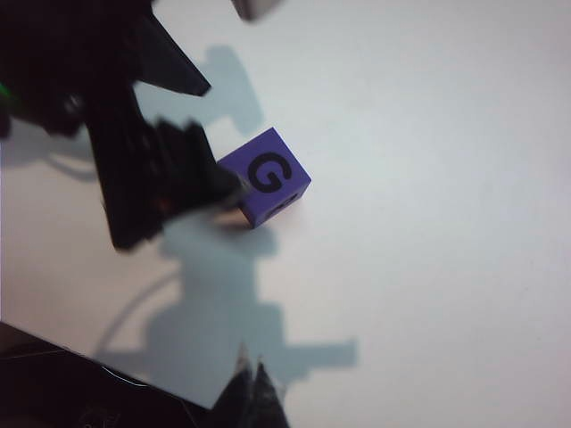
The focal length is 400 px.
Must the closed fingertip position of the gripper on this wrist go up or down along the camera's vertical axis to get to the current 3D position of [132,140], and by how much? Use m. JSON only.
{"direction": "up", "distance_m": 0.064}

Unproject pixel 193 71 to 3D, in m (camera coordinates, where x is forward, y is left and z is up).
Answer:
(0.255, 0.061, 0.088)

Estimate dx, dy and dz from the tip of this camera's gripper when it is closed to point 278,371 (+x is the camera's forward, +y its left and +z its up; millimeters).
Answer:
(220, 0, -86)

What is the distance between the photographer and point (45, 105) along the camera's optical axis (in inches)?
6.13

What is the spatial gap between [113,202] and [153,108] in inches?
8.72

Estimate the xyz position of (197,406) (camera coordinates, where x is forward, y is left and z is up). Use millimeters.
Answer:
(325, 74, -154)

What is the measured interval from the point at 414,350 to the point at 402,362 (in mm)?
14

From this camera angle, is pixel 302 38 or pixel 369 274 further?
pixel 302 38

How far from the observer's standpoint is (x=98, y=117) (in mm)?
157

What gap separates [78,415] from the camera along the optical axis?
0.842 metres

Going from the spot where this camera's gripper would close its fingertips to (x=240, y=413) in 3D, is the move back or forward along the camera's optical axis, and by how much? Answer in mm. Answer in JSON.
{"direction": "back", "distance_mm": 17}

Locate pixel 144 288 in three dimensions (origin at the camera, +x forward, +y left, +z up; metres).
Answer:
(0.314, 0.112, -0.059)

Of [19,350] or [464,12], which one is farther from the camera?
[19,350]

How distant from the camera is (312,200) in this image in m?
0.348

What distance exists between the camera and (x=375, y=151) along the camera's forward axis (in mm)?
366

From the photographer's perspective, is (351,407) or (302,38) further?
(302,38)

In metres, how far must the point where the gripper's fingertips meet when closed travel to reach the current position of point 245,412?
0.016

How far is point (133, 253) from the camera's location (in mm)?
319

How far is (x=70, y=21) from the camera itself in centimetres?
14.0

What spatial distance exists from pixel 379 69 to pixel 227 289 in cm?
24.4

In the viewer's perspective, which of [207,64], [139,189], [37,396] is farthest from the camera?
[37,396]

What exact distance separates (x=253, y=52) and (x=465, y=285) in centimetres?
27.8

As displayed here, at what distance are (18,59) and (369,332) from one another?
0.291 meters

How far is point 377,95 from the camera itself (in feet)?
1.236

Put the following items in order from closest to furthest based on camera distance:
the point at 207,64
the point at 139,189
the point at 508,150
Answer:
the point at 139,189, the point at 207,64, the point at 508,150

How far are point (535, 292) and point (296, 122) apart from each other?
259mm

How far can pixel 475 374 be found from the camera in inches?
13.29
